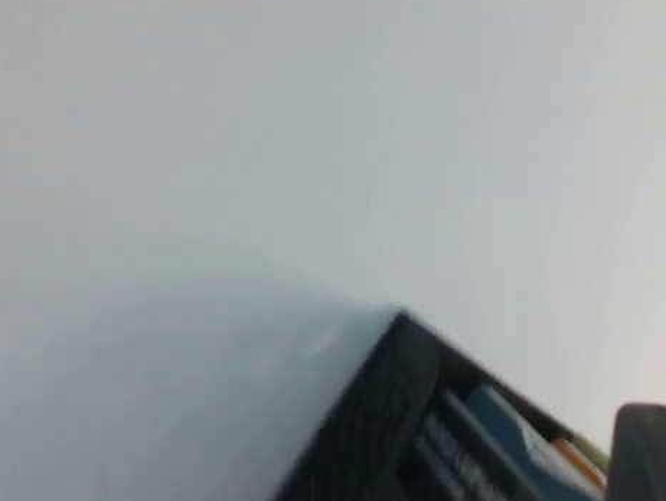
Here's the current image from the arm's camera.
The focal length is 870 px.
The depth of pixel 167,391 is 24.1 inches.
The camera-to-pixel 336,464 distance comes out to 24.9 inches.
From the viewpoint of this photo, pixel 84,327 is 22.8 inches away.
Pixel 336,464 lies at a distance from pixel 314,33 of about 11.9 inches.
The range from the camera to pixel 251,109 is 22.3 inches.
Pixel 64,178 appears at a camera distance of 21.5 inches.
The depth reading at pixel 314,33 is 22.2 inches.
